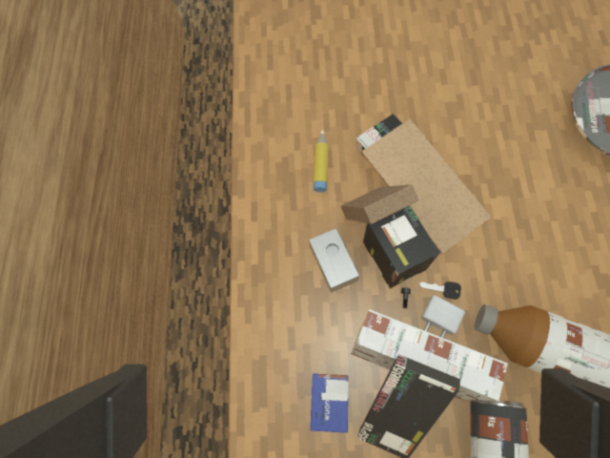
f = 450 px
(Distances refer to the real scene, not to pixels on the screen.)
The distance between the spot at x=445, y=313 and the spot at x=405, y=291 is 5 centimeters.
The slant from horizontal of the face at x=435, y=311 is 1°.
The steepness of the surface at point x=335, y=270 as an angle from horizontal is 0°.
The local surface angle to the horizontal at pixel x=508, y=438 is 0°.
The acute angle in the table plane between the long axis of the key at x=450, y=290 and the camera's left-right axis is 12°.
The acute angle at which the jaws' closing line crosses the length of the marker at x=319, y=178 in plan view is 88°.
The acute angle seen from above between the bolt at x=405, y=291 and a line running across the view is 83°.
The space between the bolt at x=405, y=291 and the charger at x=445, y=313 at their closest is 2 centimeters.
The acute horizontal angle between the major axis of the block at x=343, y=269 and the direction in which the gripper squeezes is 66°.
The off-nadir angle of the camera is 20°.
